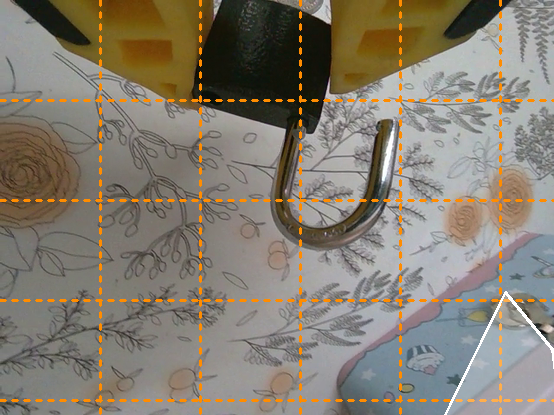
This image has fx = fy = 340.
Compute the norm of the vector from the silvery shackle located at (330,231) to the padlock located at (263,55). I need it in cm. 4 cm
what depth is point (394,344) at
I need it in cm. 17 cm
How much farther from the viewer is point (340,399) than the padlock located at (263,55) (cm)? 10 cm
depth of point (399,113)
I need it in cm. 18 cm
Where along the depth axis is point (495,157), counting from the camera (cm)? 21 cm
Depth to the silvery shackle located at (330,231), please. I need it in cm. 7 cm
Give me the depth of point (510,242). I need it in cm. 22 cm
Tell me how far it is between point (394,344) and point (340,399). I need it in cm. 4 cm
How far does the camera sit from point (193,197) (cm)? 14 cm
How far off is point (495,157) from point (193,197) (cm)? 18 cm
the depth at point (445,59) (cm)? 19 cm
